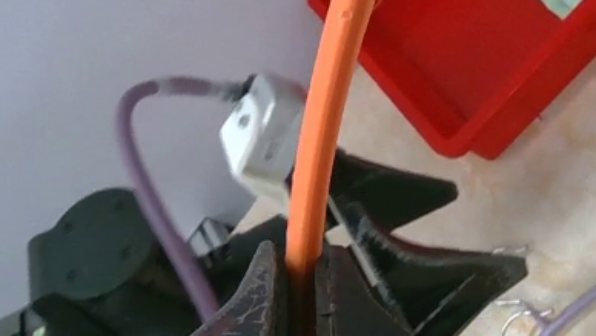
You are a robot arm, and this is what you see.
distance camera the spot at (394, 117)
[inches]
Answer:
26.9 in.
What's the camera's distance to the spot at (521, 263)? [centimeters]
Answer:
36.1 cm.
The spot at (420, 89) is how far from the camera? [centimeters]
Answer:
62.2 cm.
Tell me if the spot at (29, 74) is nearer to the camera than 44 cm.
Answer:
No.
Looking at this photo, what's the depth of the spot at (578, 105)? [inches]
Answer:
21.5 in.
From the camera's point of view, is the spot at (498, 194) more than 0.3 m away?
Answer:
Yes.
